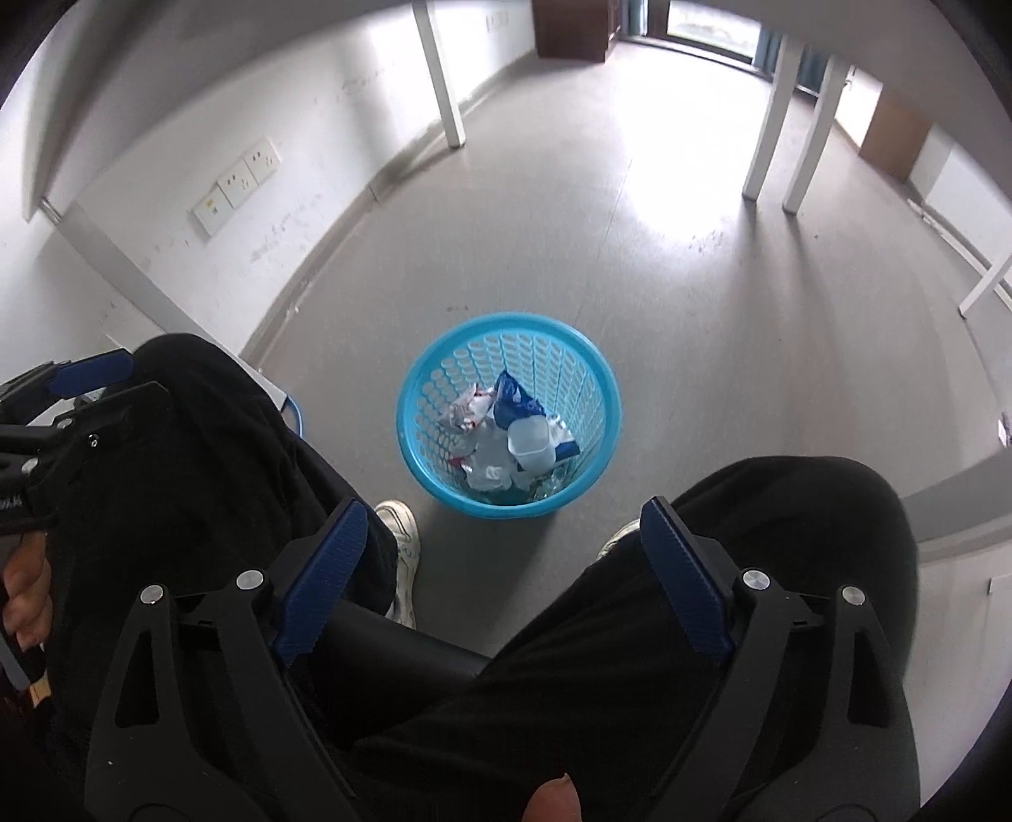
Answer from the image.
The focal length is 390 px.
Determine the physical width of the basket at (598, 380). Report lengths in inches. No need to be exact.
11 inches
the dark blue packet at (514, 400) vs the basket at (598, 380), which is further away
The dark blue packet
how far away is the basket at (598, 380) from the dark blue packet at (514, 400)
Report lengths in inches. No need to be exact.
6 inches
